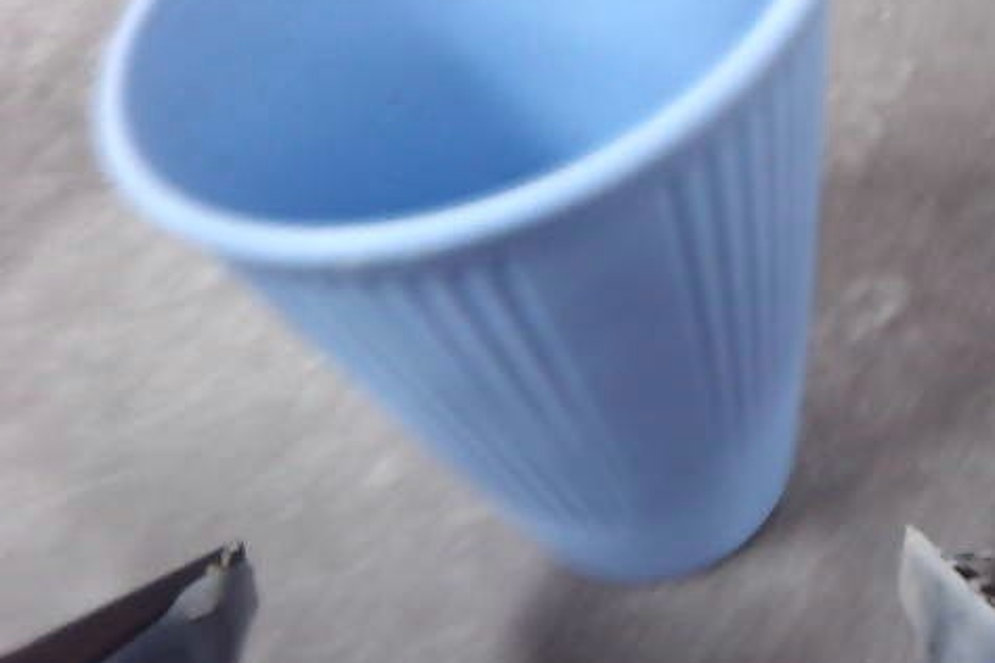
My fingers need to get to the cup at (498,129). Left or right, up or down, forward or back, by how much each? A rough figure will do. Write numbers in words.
Left one centimetre, up six centimetres, forward five centimetres

